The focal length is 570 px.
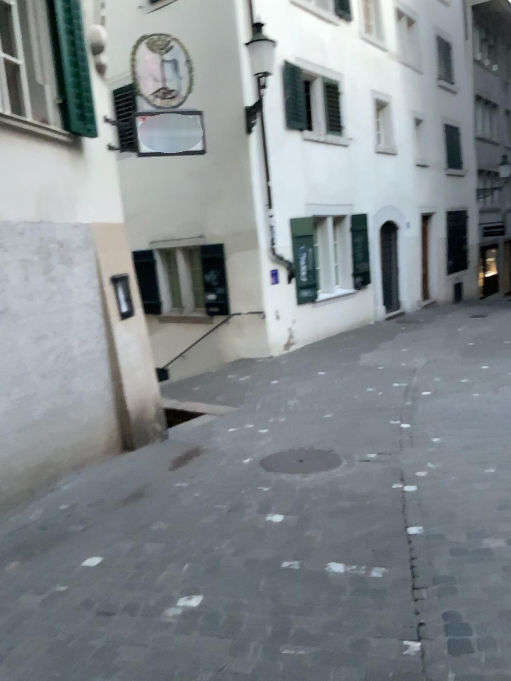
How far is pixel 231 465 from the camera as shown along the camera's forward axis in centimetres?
479

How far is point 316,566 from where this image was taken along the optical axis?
2.95m

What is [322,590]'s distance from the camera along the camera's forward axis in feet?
8.86

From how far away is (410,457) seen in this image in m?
4.72

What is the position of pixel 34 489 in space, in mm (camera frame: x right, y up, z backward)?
(-1608, -1145, -4191)

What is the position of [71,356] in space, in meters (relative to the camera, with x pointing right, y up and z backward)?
(-1.54, -0.20, -4.84)

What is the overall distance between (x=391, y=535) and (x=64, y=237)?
11.3 ft

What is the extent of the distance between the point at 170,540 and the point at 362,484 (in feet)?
5.07

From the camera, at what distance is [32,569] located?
9.89 feet

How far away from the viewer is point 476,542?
314 centimetres

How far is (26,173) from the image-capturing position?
4.28 metres

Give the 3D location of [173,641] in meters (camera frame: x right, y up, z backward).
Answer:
(-0.33, -1.25, -2.32)

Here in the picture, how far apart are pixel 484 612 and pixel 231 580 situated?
3.80ft

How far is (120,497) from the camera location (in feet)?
13.5

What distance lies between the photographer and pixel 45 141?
14.9ft

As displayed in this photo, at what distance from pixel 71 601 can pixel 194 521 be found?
1.05 metres
